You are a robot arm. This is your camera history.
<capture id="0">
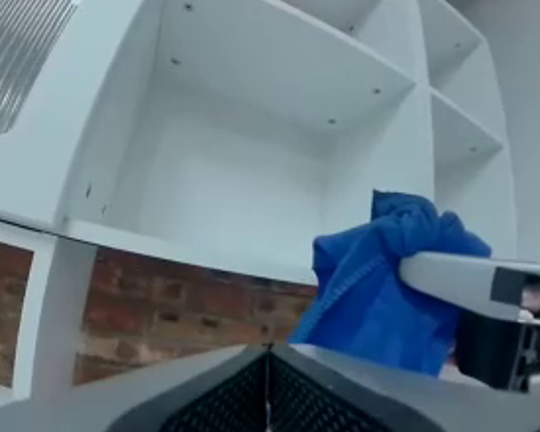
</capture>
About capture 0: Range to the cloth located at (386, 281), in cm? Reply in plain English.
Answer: 18.9 cm, roughly.
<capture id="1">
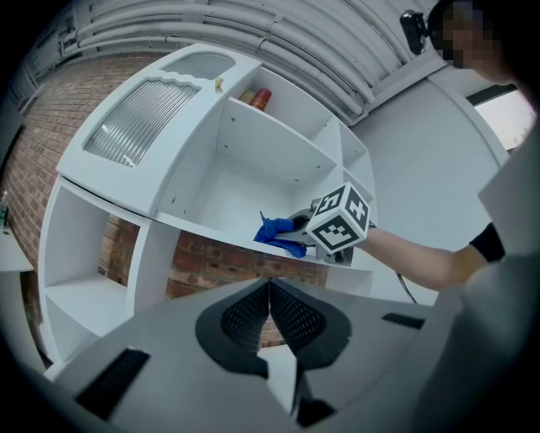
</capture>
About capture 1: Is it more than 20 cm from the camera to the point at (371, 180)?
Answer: Yes
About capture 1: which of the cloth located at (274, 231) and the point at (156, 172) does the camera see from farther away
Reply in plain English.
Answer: I'd go with the cloth located at (274, 231).
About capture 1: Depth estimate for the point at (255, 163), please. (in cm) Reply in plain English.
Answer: The depth is 49.1 cm.
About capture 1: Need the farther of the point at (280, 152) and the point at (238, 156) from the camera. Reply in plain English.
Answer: I'd go with the point at (238, 156).
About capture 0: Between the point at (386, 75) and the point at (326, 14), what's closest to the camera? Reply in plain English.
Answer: Pretty sure it's the point at (386, 75).
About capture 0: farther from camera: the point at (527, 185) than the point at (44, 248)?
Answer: Yes
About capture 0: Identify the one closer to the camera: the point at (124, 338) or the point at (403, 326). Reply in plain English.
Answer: Closer: the point at (403, 326)
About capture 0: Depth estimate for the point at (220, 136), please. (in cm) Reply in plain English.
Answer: It's 53.1 cm away.
